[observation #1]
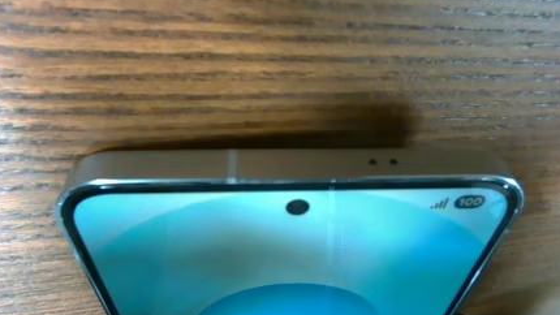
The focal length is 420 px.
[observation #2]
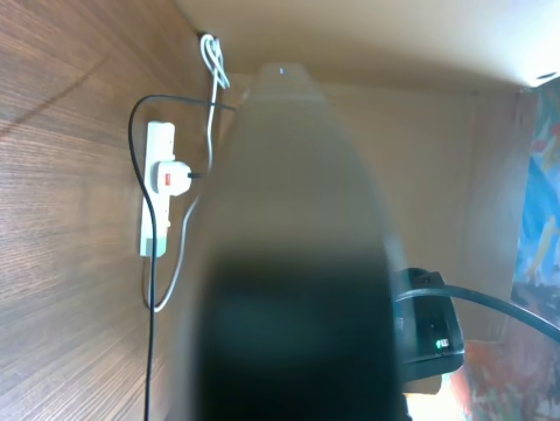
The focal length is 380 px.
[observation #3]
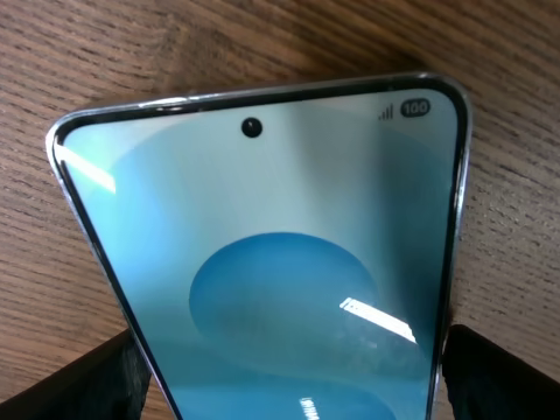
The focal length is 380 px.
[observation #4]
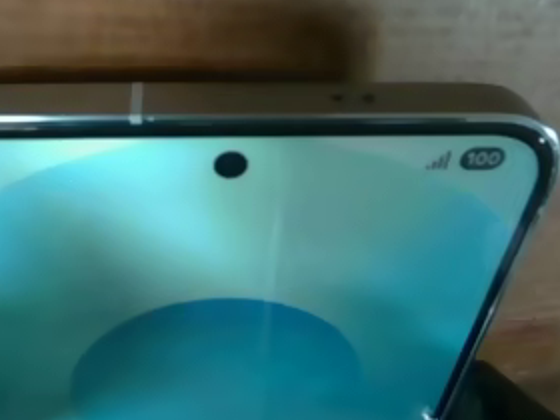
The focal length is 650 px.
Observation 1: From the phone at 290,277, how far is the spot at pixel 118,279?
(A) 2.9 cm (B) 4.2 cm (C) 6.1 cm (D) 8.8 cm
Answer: (A)
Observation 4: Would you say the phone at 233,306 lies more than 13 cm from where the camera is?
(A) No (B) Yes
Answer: (A)
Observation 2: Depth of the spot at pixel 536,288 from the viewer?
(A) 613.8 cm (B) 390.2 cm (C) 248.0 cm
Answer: (C)
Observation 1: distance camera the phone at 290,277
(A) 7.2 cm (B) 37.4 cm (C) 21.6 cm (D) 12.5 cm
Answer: (A)
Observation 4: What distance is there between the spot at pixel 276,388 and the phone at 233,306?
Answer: 1.8 cm.
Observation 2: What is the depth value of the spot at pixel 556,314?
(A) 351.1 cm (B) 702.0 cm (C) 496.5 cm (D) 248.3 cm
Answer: (D)
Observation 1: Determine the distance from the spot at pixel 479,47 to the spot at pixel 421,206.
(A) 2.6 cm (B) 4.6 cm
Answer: (A)
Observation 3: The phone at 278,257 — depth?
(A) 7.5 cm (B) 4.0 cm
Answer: (A)
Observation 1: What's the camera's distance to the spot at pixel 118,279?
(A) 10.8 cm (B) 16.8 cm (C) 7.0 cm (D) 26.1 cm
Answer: (C)
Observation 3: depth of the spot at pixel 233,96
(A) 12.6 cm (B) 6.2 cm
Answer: (B)
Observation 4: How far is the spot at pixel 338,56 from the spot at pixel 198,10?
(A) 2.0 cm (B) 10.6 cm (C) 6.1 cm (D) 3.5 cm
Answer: (A)
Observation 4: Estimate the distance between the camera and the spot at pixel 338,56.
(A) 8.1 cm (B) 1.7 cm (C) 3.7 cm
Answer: (A)
